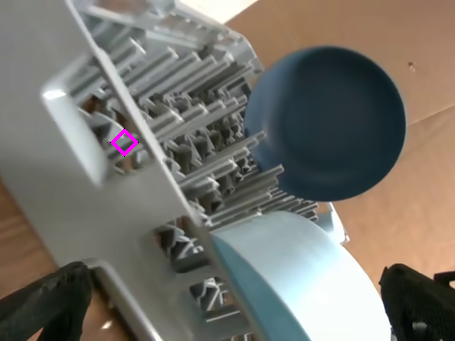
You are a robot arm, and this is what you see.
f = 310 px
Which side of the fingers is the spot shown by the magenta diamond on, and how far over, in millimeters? left 63
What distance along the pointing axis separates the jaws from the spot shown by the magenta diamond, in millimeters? 89
